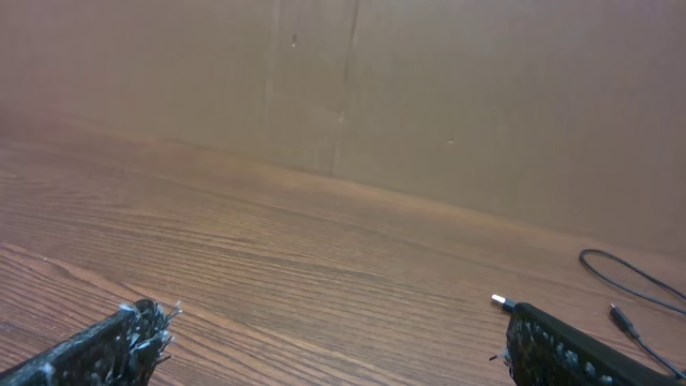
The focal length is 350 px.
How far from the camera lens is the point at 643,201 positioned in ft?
1.747

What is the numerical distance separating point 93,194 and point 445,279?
0.488 m

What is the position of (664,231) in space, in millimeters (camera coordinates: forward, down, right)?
(539, 63, 508)

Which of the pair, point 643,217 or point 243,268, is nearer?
point 243,268

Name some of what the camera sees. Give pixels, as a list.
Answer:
- cable (635,292)

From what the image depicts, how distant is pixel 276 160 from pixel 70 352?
62.2 cm

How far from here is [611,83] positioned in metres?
0.490

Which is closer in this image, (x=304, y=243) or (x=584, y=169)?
(x=304, y=243)

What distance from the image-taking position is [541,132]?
1.760 ft

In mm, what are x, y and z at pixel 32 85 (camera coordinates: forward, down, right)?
(763, -234, -680)

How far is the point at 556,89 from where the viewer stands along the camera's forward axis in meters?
0.511

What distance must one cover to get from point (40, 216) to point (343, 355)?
405 millimetres

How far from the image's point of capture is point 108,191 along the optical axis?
496 millimetres

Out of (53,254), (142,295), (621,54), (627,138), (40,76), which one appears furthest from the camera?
(40,76)

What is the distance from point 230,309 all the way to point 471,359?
22.7 cm

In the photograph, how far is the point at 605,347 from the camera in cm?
6.9

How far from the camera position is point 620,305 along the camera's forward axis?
1.361 ft

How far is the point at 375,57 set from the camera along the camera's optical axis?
1.847 feet
